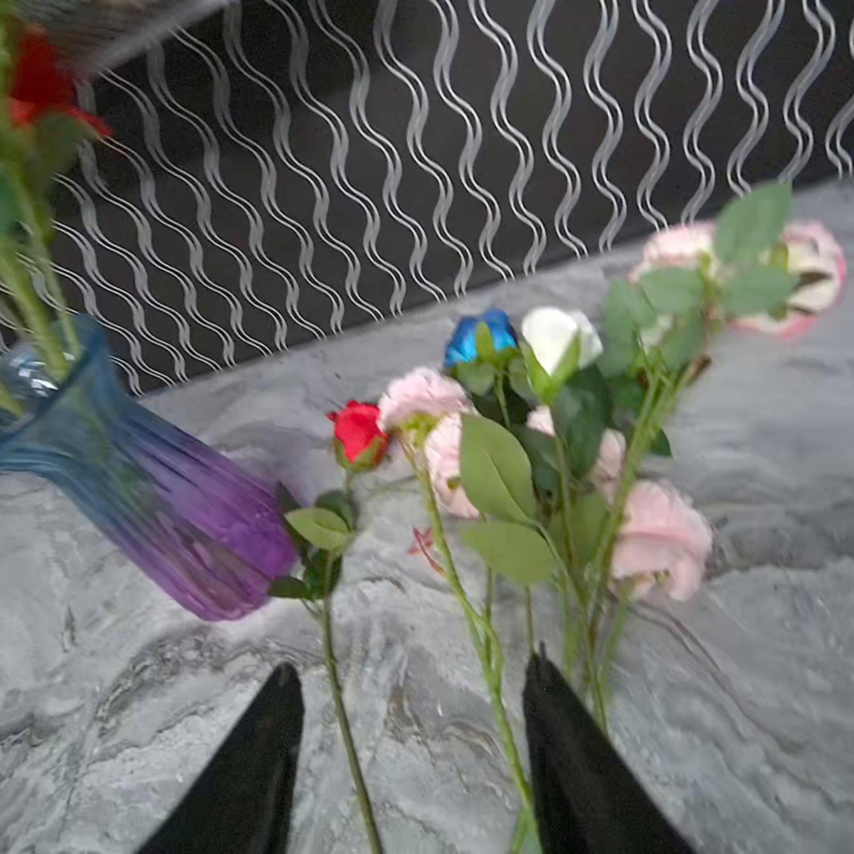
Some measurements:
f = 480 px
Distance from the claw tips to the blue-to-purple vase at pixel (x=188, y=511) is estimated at 26.5 cm.
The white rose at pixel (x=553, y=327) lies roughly 26.5 cm from the fingertips.
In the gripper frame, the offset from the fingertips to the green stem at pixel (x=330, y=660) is 5.5 cm to the left, 20.7 cm down and 16.6 cm forward.
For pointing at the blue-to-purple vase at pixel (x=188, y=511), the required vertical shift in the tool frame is down.
